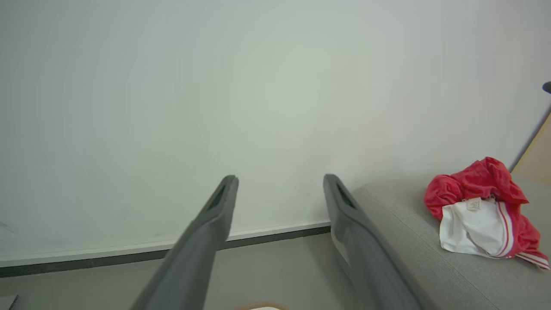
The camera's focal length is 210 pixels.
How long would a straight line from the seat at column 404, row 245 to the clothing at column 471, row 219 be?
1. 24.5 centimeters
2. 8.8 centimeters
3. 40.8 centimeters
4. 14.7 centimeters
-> 4
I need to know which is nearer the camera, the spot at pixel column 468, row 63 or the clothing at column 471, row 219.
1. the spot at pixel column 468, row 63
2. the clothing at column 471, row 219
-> 2
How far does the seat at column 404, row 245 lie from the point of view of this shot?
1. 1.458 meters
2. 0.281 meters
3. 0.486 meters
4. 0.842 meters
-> 3
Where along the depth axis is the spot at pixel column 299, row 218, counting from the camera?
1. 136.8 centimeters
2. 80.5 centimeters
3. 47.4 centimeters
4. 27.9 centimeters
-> 2
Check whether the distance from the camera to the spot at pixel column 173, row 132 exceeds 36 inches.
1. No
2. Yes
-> 1
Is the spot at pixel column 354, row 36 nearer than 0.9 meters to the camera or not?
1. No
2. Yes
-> 2
